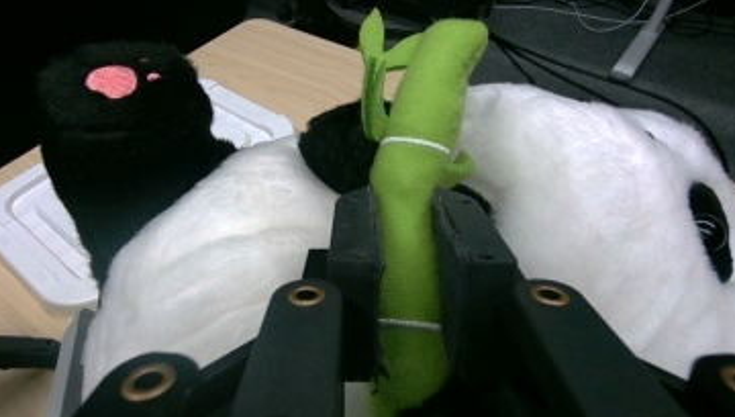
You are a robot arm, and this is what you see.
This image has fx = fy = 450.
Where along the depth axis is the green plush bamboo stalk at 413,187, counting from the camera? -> Looks like 3.8 inches.
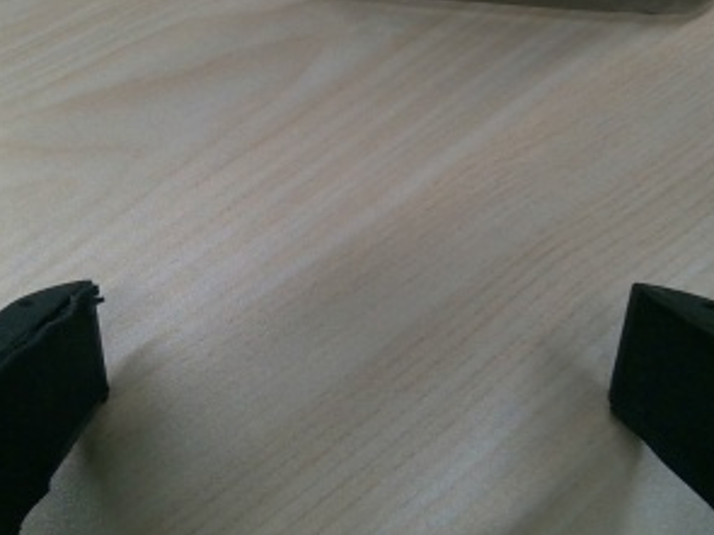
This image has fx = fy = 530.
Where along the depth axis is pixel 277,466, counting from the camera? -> Looks like 3.5 inches.
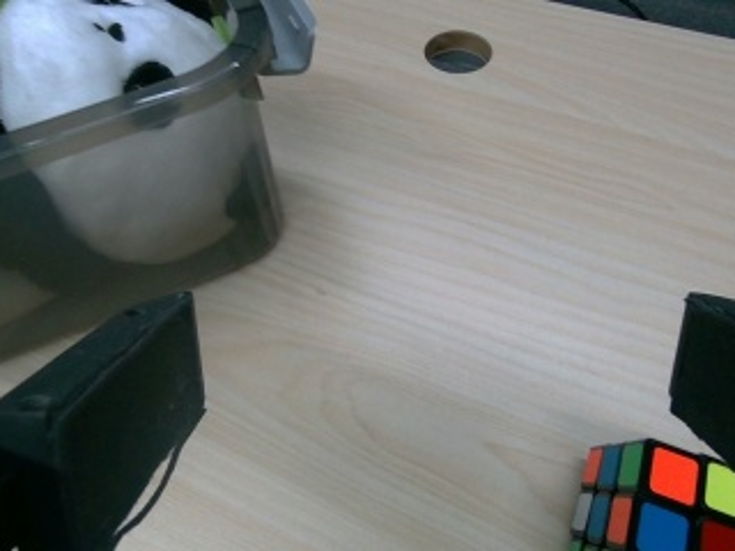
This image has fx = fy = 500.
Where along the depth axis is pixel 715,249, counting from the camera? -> Looks like 10.4 inches.
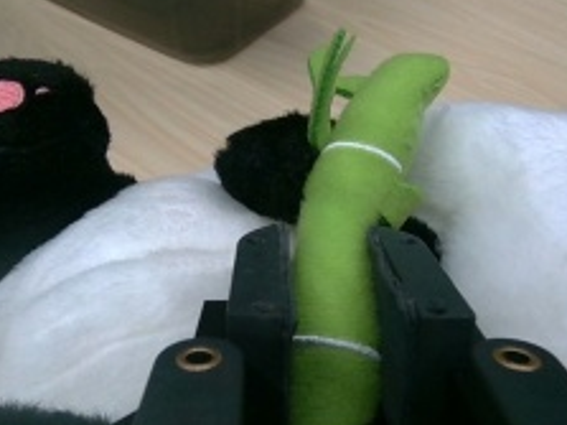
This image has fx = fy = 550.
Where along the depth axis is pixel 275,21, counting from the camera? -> Looks like 15.5 inches.
